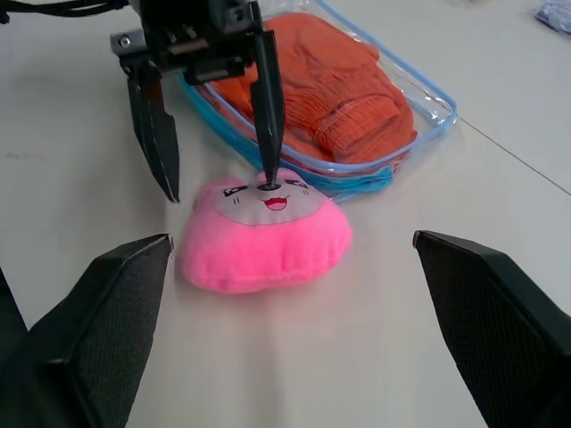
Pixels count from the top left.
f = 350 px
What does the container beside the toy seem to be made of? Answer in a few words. Clear plastic
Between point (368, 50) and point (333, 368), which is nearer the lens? point (333, 368)
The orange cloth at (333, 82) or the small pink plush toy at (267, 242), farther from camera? the orange cloth
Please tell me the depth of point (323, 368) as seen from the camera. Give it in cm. approximately 18.9 cm
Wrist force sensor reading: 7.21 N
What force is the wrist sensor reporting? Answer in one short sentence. The wrist sensor is reporting 7.21 N.
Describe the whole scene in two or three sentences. A pink plush toy with a smiling face sits on a pale tabletop next to a clear, blue-rimmed container holding orange cloth. A black robotic gripper reaches in from the top, with one finger at the toy's face. Two dark gripper jaws also show at the lower left and right edges of the photo.
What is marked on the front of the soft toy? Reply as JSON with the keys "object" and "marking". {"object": "soft toy", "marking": "a cartoon face with a smiling open mouth"}
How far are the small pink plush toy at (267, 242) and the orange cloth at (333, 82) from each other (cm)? approximately 18.7 cm
